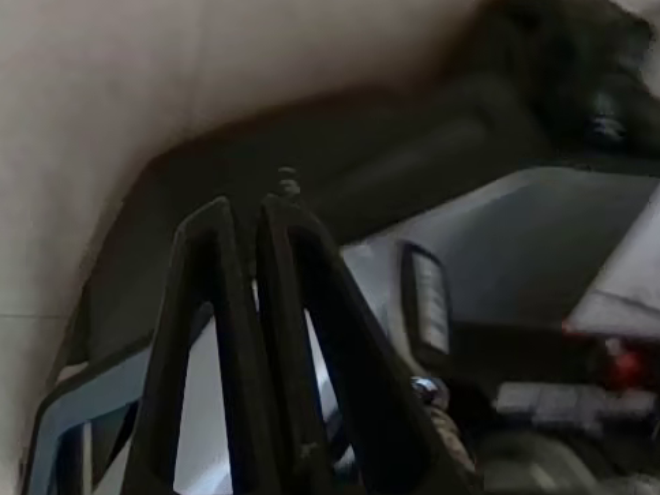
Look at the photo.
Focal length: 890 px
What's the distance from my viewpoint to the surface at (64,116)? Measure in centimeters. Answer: About 58.7 cm.
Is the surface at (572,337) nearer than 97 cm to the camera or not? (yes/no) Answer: Yes.
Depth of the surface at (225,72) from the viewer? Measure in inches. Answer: About 23.7 in.
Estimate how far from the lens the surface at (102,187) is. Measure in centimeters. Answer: About 63.0 cm.
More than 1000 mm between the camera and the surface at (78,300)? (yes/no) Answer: No.
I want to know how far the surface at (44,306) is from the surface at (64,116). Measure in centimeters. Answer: About 17.2 cm.
